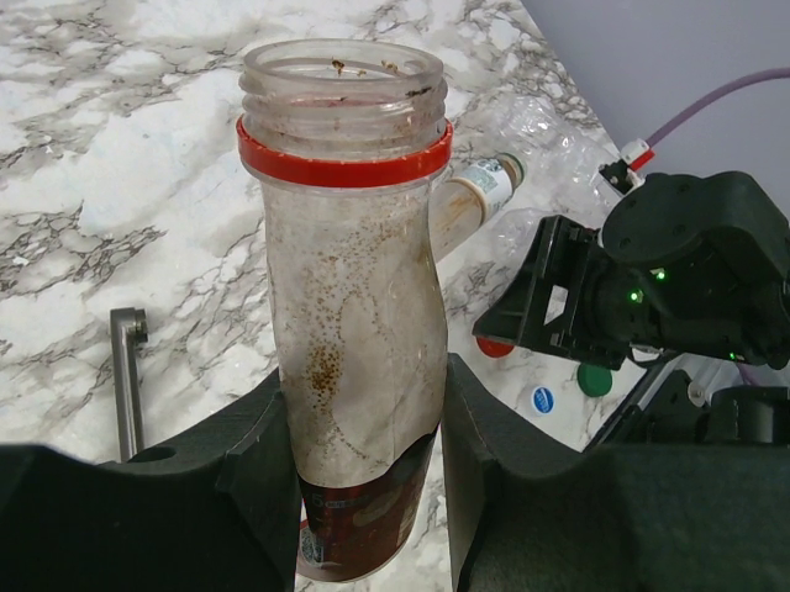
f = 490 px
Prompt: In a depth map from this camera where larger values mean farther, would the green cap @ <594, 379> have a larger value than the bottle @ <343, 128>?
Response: Yes

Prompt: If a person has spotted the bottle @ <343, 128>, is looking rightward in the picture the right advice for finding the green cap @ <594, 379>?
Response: Yes

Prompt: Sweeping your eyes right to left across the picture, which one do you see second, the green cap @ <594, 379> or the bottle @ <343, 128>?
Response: The bottle

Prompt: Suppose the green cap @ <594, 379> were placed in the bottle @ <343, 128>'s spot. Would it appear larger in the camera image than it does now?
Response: Yes

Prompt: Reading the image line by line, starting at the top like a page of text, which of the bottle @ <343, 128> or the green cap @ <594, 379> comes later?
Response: The green cap

